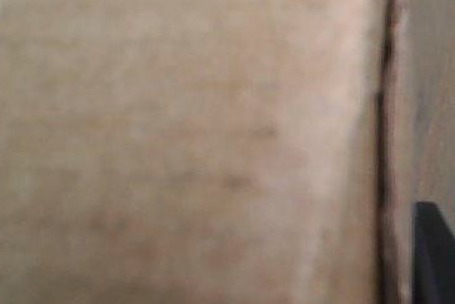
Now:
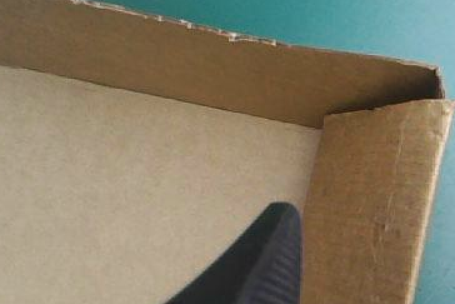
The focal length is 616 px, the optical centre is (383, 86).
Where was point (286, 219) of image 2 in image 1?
on the gripper
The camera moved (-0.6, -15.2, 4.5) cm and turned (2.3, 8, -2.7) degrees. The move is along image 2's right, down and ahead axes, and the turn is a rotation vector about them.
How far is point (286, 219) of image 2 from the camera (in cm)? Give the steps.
Match in image 1: it moves with the camera, so can't triangulate
Depth by eye ≈ 10.9 cm
